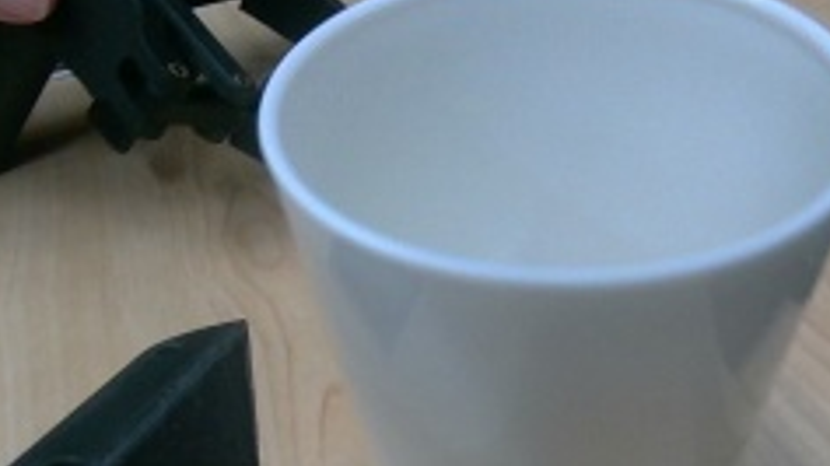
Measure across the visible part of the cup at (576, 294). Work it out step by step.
Actual size ~ 6.5 cm
Edges: (268, 158), (768, 379)
Size in pixels = sqrt((768 - 268)**2 + (379 - 158)**2) = 547 px
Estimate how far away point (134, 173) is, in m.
0.265
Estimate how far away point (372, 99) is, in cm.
11.7
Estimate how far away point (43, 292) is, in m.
0.225
